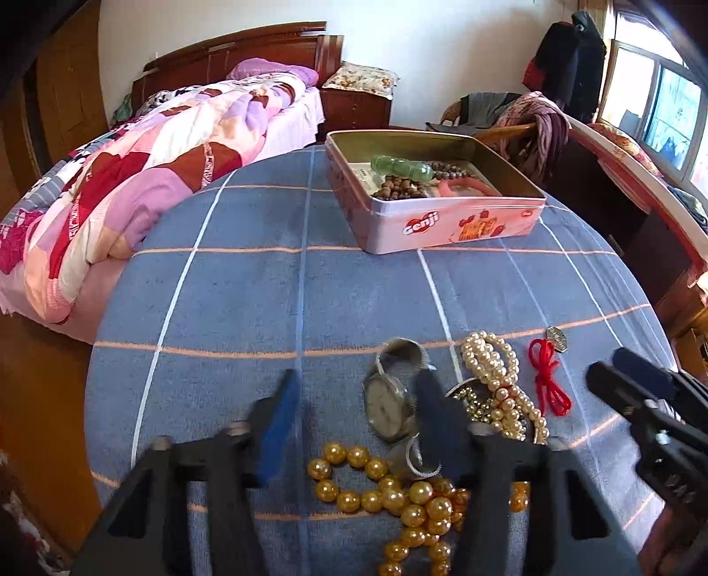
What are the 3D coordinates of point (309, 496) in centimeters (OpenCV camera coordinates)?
(-2.2, 8.8, 10.2)

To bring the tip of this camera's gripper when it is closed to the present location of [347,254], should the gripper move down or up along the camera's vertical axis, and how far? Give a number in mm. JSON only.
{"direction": "up", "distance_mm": 74}

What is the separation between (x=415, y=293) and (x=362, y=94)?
6.693 ft

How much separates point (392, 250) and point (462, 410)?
14.5 cm

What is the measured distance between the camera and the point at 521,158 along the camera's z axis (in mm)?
925

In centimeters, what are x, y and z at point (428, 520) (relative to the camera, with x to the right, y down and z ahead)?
(3.1, 9.2, 8.6)

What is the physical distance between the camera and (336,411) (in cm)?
13.2

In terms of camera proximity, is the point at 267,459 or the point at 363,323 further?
the point at 363,323

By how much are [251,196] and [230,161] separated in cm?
41.9

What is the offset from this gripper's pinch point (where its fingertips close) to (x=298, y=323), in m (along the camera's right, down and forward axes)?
(-0.035, -0.024, 0.032)

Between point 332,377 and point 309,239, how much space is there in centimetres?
11.6

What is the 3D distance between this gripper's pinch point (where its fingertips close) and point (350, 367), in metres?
0.018

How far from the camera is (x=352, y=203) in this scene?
20.7 centimetres

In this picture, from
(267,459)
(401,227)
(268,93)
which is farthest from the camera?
(268,93)

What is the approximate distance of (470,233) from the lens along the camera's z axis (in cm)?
21.9

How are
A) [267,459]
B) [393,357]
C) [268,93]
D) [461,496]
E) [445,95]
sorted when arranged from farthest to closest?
[445,95] → [268,93] → [393,357] → [461,496] → [267,459]

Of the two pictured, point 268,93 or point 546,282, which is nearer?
point 546,282

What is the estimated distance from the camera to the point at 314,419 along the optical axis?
5.04 inches

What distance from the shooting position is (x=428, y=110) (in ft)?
6.209

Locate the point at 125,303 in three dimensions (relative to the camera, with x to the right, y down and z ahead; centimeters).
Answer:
(-17.4, -0.1, 14.9)

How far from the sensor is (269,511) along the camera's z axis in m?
0.094

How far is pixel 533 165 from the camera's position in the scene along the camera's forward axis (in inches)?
33.22

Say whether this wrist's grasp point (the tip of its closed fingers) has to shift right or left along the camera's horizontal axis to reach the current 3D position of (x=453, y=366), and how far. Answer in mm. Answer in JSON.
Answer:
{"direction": "right", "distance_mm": 58}

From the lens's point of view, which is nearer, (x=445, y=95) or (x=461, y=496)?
(x=461, y=496)

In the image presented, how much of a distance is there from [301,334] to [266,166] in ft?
0.724

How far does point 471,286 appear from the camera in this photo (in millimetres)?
193

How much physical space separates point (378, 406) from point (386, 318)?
0.210 ft
